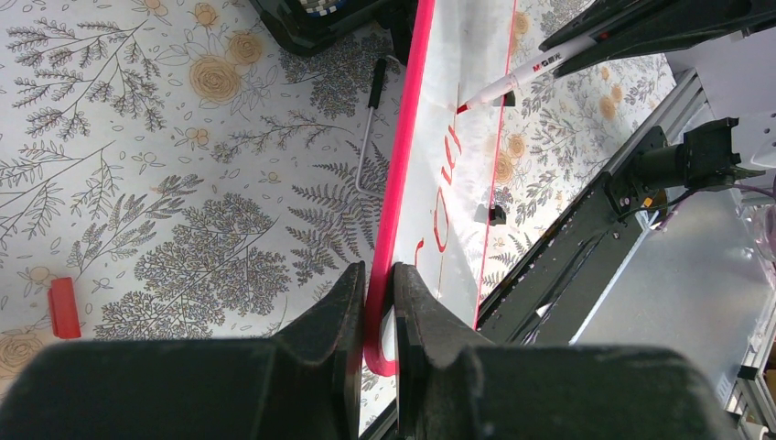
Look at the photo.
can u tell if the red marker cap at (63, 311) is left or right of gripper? left
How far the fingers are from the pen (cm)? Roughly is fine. 15
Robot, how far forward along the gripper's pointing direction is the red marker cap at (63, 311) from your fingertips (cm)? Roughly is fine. 4
